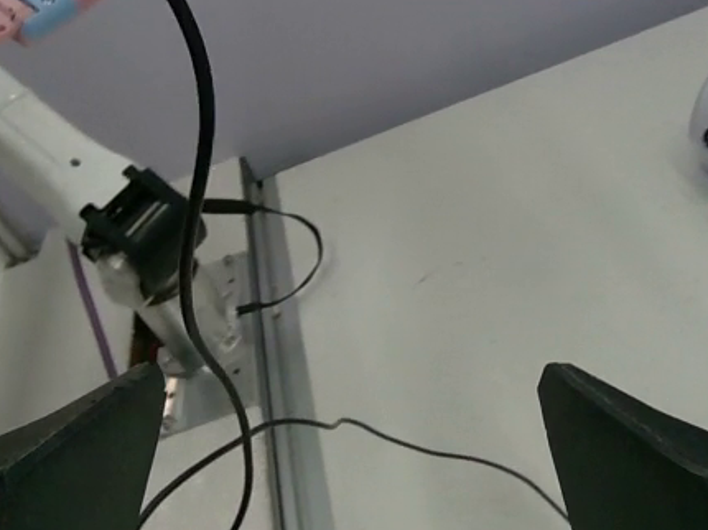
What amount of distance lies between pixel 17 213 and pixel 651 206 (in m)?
0.696

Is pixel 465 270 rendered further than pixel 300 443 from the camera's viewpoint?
Yes

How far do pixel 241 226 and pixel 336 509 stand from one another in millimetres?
349

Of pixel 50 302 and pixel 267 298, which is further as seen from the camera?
pixel 50 302

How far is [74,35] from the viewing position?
681 millimetres

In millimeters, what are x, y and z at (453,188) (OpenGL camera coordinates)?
(98, 75, -637)

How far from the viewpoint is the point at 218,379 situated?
0.536m

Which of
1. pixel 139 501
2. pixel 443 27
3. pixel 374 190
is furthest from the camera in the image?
pixel 443 27

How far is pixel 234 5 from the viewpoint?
689 mm

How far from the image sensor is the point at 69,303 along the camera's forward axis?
27.48 inches

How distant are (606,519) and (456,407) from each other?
352mm

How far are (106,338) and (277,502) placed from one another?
0.285 m

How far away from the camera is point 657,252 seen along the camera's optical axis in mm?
497

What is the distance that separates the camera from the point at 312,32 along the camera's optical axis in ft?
2.359

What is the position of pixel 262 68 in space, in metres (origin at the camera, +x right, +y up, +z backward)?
(-0.103, 0.223, -0.735)

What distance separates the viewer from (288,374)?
53.0 centimetres

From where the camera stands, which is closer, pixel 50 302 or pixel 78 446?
pixel 78 446

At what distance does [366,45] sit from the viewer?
2.421 feet

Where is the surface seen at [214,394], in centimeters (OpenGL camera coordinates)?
(-11.3, -10.5, -52.6)

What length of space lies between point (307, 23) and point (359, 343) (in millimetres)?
381

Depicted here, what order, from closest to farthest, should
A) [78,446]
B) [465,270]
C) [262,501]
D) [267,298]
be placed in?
1. [78,446]
2. [262,501]
3. [465,270]
4. [267,298]

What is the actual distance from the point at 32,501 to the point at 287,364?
1.485 feet

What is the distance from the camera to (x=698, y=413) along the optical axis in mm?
395
